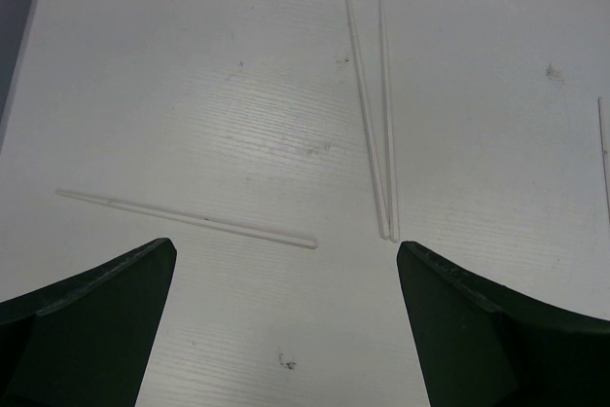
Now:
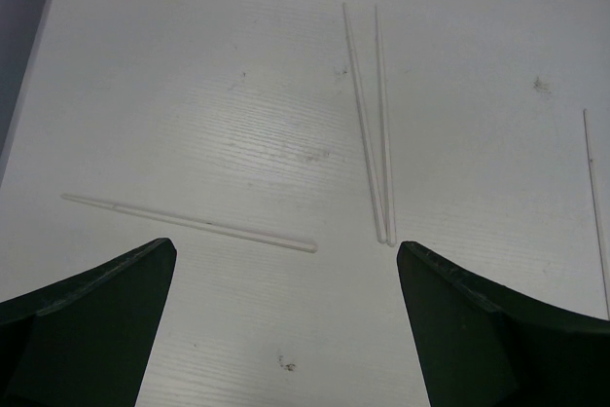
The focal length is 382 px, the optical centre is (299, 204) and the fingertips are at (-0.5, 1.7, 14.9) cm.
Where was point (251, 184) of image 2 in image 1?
[249, 179]
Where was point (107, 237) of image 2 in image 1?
[103, 233]
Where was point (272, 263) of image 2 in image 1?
[272, 260]
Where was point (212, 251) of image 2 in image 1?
[210, 248]
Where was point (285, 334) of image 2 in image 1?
[285, 332]
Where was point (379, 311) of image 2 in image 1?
[382, 308]
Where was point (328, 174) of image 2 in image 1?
[329, 168]
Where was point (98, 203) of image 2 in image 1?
[94, 199]
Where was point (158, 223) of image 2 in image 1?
[155, 219]
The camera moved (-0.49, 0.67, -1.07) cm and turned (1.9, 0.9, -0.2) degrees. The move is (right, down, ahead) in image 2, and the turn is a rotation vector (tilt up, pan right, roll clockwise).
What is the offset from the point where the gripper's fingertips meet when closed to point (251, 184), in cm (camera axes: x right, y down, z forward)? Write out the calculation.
In image 1: (249, 179)
Lens distortion: small
Corrected for the turn = (249, 179) rotated by (-1.9, -0.9, 0.2) degrees = (243, 191)
Parallax in x = 243 − 251 = -8 px, too small to triangulate
Estimated depth ≈ 34.2 cm
Right of the camera = (x − centre x) × depth / focal length = (251 − 299) × 34.2 / 382 = -4.3 cm
Down from the camera = (y − centre y) × depth / focal length = (184 − 204) × 34.2 / 382 = -1.8 cm
From the fingertips = (right, down, depth) − fingertips = (-4.3, -1.8, 34.2) − (-0.5, 1.7, 14.9) = (-3.8, -3.5, 19.3) cm
Is that point where the fingertips would close? no
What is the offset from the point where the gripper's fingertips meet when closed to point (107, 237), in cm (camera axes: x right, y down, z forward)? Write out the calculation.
In image 1: (103, 233)
Lens distortion: small
Corrected for the turn = (103, 233) rotated by (-1.9, -0.9, 0.2) degrees = (95, 245)
Parallax in x = 95 − 107 = -12 px
Pixels from centre = 95 − 299 = -204 px
Depth = (focal length × move right − pixels from centre × move ahead) / parallax = (382 × (-0.49) − (-204) × (-1.07)) / (-12) = (-187.18 − 218.28) / (-12) = -405.46 / (-12) = 33.8 cm
Right of the camera ≈ -17.2 cm
Down from the camera ≈ 2.9 cm
From the fingertips = (right, down, depth) − fingertips = (-17.2, 2.9, 33.8) − (-0.5, 1.7, 14.9) = (-16.7, 1.2, 18.9) cm
Is that point where the fingertips would close? no
